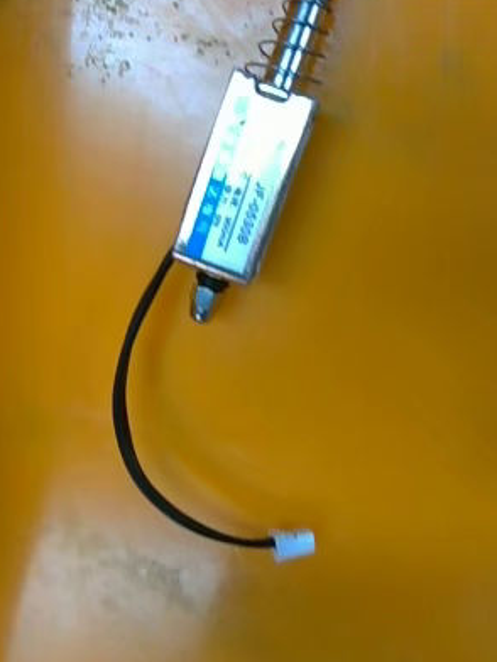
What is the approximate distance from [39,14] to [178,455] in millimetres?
83

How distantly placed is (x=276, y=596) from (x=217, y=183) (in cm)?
8.8

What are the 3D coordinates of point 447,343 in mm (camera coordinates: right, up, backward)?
(36, -2, -122)

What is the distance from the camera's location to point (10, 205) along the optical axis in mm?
125

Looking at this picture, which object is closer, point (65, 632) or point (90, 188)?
point (90, 188)

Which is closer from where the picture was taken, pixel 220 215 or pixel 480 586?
pixel 220 215

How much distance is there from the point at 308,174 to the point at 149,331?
0.041m

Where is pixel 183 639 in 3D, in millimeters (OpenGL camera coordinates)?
(-15, -70, -145)

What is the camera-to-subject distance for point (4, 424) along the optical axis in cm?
13.6

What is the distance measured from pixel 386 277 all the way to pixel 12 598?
10.9 cm

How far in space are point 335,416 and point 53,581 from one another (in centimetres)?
7.4

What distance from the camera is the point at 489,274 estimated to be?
11.9 centimetres

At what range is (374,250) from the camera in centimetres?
12.0

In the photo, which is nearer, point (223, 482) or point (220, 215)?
point (220, 215)

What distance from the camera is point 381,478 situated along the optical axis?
13.0 cm

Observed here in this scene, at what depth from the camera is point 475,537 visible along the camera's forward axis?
0.430ft

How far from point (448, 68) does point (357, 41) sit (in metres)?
0.015

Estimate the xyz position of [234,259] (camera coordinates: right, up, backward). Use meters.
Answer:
(-0.002, 0.011, -0.108)

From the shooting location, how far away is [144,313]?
125mm

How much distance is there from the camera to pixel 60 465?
137mm

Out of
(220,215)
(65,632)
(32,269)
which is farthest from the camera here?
(65,632)

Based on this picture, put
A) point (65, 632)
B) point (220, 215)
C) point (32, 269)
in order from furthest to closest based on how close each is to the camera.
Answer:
point (65, 632), point (32, 269), point (220, 215)

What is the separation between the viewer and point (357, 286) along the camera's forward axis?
12.2 centimetres
